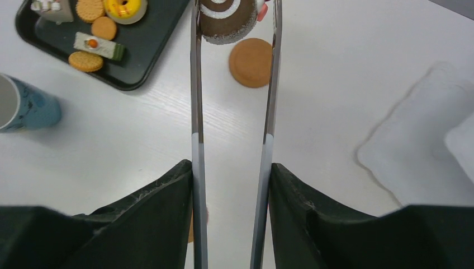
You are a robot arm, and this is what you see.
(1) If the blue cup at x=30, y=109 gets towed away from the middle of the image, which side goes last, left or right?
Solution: right
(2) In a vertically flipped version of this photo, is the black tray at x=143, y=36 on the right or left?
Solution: left
